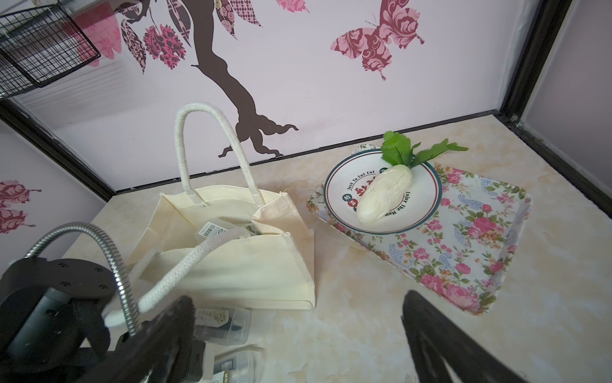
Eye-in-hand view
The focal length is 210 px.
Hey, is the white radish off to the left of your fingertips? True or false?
False
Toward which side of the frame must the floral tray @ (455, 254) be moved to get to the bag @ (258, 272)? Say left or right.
Left
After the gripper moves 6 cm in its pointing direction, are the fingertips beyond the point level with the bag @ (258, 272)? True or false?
False
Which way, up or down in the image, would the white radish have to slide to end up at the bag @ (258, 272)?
Down
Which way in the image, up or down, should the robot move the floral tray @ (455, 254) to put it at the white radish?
Up
